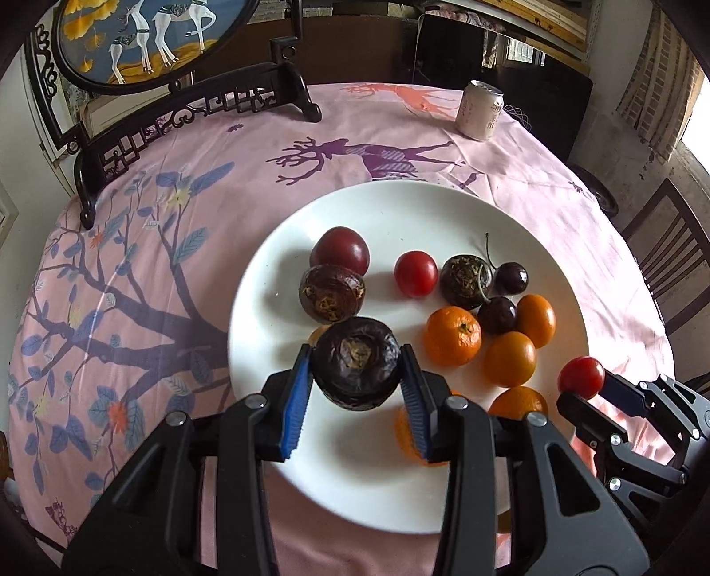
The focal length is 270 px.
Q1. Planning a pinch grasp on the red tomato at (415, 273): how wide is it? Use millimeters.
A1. 31 millimeters

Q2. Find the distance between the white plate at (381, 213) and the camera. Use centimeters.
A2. 22.2 centimeters

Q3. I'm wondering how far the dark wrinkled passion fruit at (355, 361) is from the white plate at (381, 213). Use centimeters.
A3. 14.7 centimeters

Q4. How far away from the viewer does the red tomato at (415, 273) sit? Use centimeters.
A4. 17.7 centimeters

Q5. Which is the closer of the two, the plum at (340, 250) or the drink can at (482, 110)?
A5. the plum

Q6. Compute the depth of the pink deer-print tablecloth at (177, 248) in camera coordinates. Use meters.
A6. 0.215 meters

